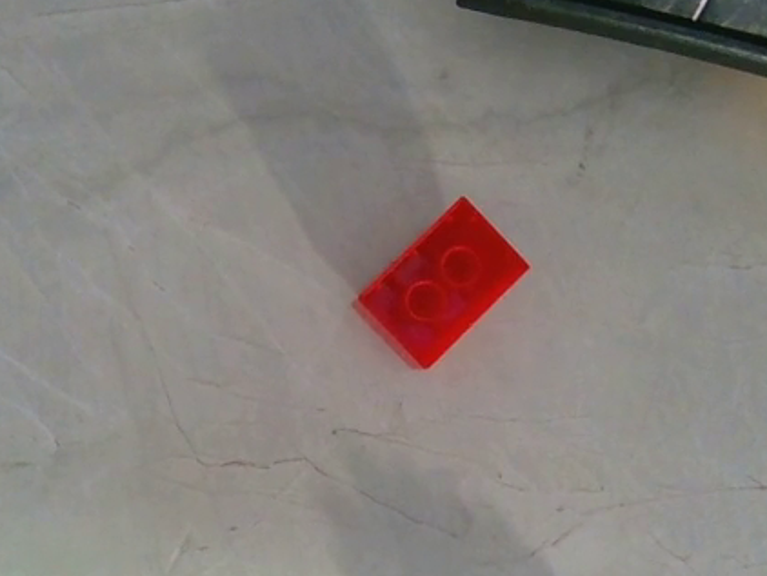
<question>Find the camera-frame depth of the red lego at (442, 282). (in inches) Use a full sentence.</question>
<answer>Along the camera's viewing axis, the red lego at (442, 282) is 8.9 in out.</answer>
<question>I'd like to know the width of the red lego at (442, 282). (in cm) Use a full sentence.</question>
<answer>The red lego at (442, 282) measures 3.2 cm across.</answer>
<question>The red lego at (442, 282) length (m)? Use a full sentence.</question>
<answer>The true length of the red lego at (442, 282), not its pixel size, is 0.049 m.</answer>
